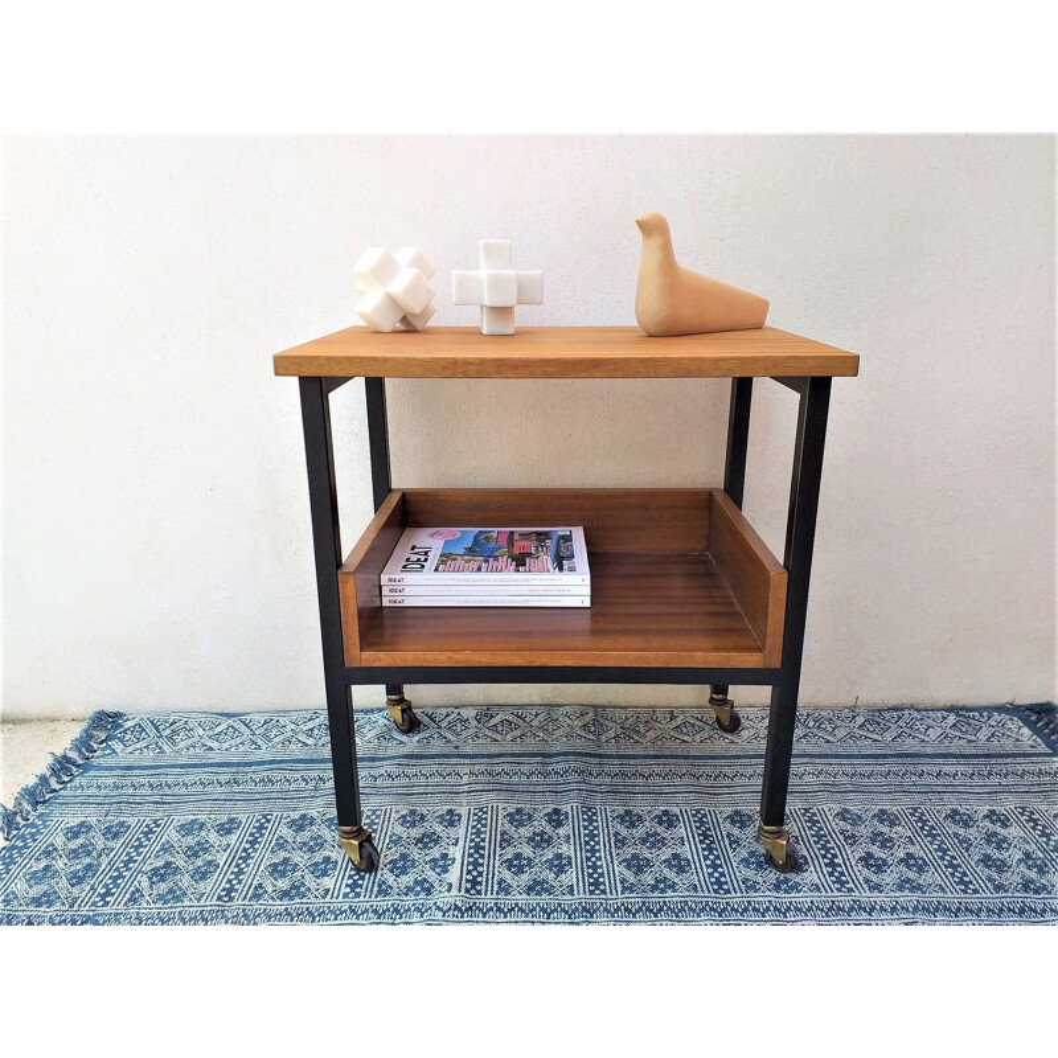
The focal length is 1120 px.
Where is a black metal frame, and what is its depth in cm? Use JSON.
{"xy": [573, 673], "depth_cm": 152.6}
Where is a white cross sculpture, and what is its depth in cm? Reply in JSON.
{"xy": [496, 287], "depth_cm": 154.3}
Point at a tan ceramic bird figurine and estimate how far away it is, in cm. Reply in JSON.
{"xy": [687, 292], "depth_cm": 155.3}
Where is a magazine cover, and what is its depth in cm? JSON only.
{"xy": [489, 556], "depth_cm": 171.0}
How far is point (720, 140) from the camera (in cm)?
174.5
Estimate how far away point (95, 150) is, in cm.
175.4
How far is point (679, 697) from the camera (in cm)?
203.5
